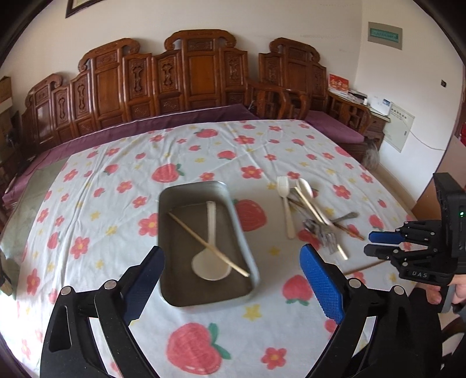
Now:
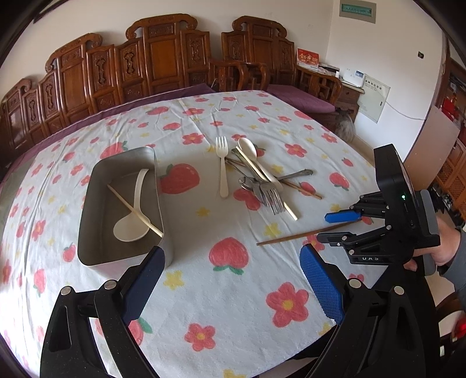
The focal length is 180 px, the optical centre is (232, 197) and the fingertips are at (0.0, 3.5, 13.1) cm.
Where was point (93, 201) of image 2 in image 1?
[162, 232]
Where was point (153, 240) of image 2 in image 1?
[233, 278]
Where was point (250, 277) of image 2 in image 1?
[314, 307]
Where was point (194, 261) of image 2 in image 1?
[269, 295]
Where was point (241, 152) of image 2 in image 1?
[300, 193]
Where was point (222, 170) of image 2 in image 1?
[287, 211]
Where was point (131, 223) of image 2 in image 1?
[208, 260]
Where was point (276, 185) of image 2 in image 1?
[332, 229]
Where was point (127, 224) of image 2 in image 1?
[203, 260]
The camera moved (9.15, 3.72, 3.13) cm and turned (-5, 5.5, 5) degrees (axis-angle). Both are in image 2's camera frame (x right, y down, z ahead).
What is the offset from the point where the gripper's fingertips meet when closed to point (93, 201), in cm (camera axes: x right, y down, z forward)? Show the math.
Same point in image 1: (162, 232)
Lens distortion: too large to triangulate
Depth ≈ 22.0 cm
Right of the camera ≈ -22.1 cm
Down from the camera ≈ 0.5 cm
Offset = (right, down, depth) - fingertips = (-22.1, 0.5, 22.0) - (0.0, 3.5, 13.1) = (-22.1, -3.0, 8.9) cm
Would the fingertips close on that exact spot? no
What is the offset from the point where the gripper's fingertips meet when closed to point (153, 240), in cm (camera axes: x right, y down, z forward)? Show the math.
Same point in image 1: (233, 278)
Lens distortion: too large to triangulate
Depth ≈ 22.6 cm
Right of the camera ≈ -11.0 cm
Down from the camera ≈ 5.9 cm
Offset = (right, down, depth) - fingertips = (-11.0, 5.9, 22.6) - (0.0, 3.5, 13.1) = (-11.0, 2.4, 9.5) cm
Would the fingertips close on that exact spot? no
